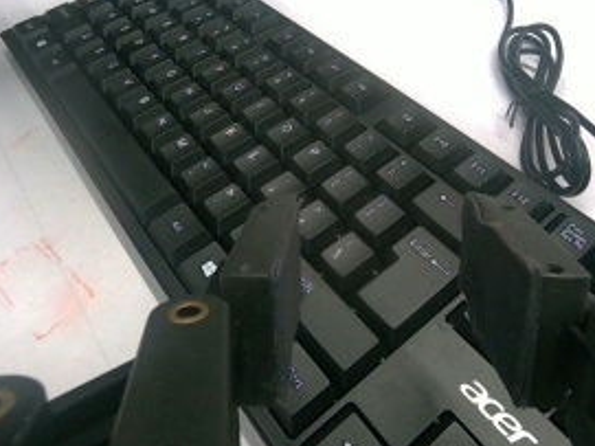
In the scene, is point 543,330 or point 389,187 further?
point 389,187

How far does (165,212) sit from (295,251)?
10.7 cm

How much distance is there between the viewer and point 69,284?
7.58 inches

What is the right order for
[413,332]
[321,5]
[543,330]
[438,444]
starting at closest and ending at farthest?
[543,330], [438,444], [413,332], [321,5]

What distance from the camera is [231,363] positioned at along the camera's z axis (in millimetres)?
68

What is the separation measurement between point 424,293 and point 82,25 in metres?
0.24

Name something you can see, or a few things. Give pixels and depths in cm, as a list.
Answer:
- Enter key (413, 262): 15.4 cm

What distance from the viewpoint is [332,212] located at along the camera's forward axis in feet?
0.57

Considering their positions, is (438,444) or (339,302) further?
(339,302)

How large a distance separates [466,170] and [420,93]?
0.08 metres

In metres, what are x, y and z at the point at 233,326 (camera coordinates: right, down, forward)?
(-0.010, 0.016, 0.075)

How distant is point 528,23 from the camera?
0.27 metres

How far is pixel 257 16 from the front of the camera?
25.4 cm

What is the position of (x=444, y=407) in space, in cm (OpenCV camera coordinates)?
(4.1, 5.1, 13.0)

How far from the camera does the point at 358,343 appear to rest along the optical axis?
14.2 centimetres

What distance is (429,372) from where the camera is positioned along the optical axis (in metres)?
0.14

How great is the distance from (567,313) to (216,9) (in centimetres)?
26.0

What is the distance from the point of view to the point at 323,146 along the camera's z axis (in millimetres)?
190
